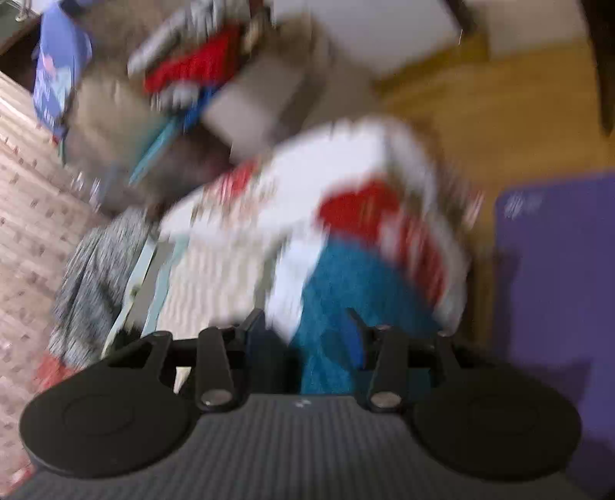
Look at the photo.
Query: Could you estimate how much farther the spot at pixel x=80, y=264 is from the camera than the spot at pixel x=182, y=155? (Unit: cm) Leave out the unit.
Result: 13
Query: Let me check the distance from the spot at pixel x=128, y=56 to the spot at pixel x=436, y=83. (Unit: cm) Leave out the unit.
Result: 130
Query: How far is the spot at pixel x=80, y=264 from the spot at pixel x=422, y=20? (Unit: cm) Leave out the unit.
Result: 166
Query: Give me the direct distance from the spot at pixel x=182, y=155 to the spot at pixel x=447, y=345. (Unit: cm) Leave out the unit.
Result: 67
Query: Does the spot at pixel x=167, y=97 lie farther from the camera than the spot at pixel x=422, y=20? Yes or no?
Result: no
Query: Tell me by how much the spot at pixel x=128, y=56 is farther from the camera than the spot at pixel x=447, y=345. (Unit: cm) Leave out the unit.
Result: 36
